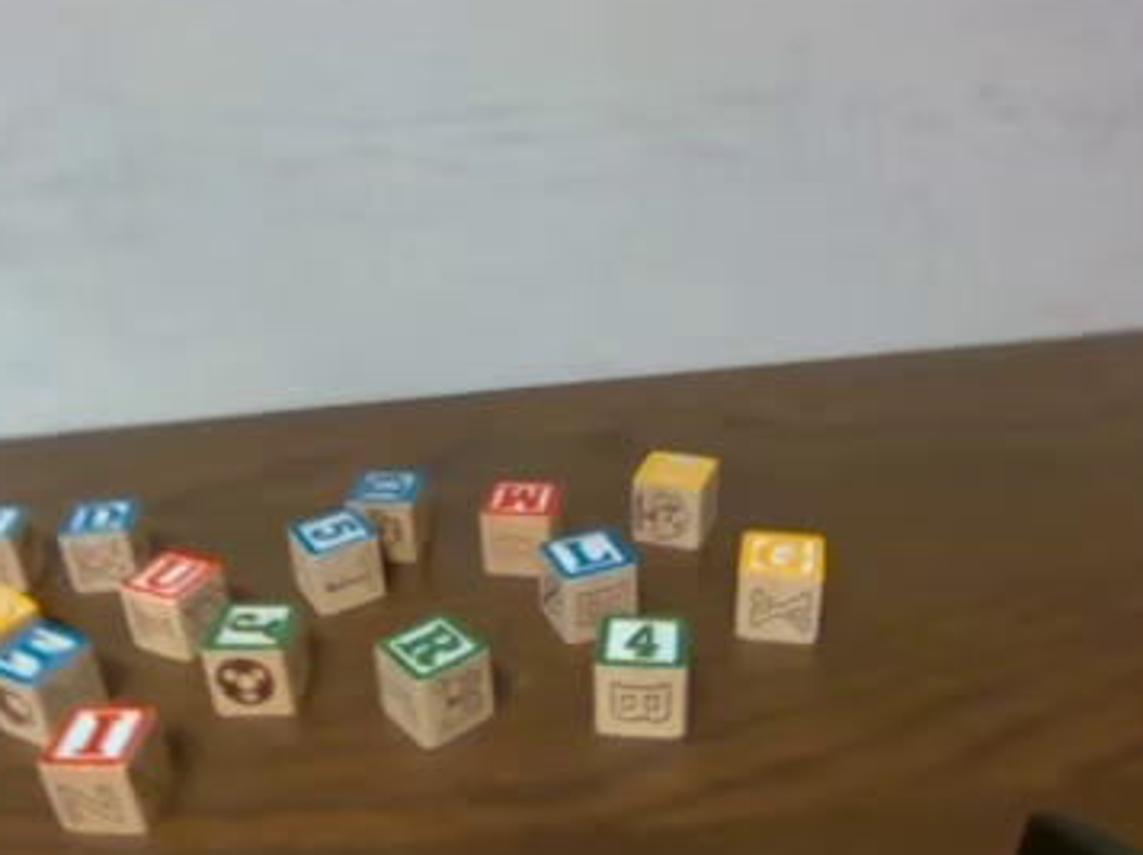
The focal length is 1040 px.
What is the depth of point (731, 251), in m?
0.585
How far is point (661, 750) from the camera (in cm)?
34.8
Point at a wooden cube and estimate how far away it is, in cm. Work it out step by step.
Location: (107, 776)
Endpoints: (40, 770), (171, 770)
Span in the image = 171 − 40 = 131 px
Real span ≈ 4.1 cm
Distance from the camera = focal length × real span / span in the image = 1040 × 4.1 / 131 = 32.5 cm
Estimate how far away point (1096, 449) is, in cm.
49.8
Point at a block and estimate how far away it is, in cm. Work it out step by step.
Location: (437, 670)
Endpoints: (414, 628), (459, 734)
Span in the image = √((459 − 414)² + (734 − 628)²) = 115 px
Real span ≈ 4.0 cm
Distance from the camera = focal length × real span / span in the image = 1040 × 4.0 / 115 = 36.2 cm
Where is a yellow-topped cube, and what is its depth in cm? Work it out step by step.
Location: (677, 478)
Endpoints: (677, 456), (677, 545)
Span in the image = 545 − 456 = 89 px
Real span ≈ 3.9 cm
Distance from the camera = focal length × real span / span in the image = 1040 × 3.9 / 89 = 45.6 cm
